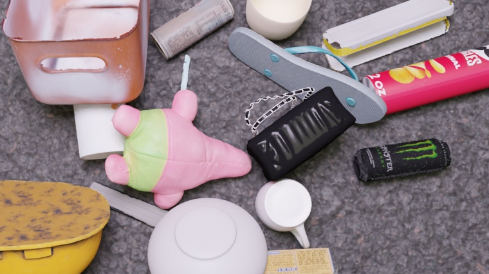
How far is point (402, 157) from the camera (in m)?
0.883
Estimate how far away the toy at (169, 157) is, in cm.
89.9
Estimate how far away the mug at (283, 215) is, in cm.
88.5
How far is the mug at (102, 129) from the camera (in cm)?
93.0
